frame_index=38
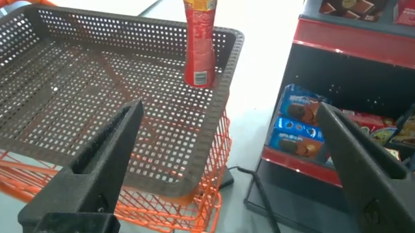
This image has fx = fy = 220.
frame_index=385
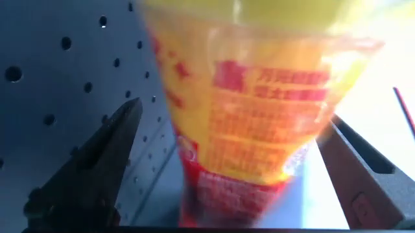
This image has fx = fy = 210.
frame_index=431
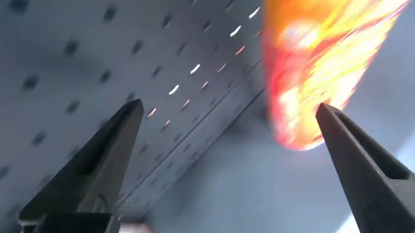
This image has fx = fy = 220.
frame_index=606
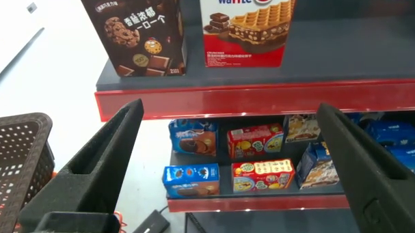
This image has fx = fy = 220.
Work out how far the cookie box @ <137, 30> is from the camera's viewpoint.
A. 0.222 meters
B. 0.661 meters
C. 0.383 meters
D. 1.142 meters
A. 0.222 meters
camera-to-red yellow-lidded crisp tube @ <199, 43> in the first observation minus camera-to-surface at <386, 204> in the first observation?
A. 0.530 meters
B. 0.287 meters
B. 0.287 meters
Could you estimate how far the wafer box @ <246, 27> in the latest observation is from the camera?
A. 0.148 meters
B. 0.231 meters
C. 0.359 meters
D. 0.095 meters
B. 0.231 meters
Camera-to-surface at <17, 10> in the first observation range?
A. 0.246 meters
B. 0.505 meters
B. 0.505 meters
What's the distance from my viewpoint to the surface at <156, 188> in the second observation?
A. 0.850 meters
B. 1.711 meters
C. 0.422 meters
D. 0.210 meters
D. 0.210 meters
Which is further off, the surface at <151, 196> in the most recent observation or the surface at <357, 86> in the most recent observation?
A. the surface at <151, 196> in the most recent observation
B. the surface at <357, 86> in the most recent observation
A. the surface at <151, 196> in the most recent observation
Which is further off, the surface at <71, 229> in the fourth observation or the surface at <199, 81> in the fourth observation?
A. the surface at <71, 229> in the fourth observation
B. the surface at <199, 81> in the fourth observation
B. the surface at <199, 81> in the fourth observation
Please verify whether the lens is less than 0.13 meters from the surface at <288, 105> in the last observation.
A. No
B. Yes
A. No
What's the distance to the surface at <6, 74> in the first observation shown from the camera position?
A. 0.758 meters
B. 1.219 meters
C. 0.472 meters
C. 0.472 meters
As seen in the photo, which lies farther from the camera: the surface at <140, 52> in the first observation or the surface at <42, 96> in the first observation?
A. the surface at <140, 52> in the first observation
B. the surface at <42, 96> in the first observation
A. the surface at <140, 52> in the first observation
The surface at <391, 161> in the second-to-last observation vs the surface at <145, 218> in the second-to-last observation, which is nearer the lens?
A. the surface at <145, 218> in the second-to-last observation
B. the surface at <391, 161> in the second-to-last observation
B. the surface at <391, 161> in the second-to-last observation
